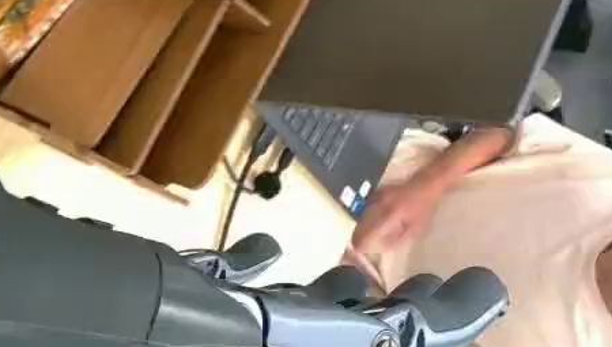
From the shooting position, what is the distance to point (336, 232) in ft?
2.161

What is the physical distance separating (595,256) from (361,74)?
0.563m

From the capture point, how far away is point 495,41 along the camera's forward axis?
337 millimetres

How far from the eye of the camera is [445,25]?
14.65 inches

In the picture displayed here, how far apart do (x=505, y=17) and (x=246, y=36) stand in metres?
0.155

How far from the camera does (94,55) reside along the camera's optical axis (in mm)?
290

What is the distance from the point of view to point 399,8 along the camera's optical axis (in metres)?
0.411

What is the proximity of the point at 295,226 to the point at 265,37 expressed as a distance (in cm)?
31.4

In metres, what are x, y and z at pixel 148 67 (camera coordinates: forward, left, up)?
(0.299, 0.078, 0.054)

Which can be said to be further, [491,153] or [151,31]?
[491,153]

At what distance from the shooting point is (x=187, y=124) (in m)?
0.310

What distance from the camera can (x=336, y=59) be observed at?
1.399 feet

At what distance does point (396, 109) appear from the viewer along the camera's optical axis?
359 mm

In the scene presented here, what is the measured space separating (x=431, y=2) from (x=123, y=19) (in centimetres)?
20.7

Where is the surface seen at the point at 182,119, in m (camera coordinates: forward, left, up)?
(0.313, 0.064, 0.029)

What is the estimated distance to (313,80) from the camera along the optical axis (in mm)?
430

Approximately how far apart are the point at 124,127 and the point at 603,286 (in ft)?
2.341

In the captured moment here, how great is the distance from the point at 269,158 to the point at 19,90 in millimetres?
270

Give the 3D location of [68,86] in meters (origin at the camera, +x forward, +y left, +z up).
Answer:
(0.283, 0.112, 0.042)
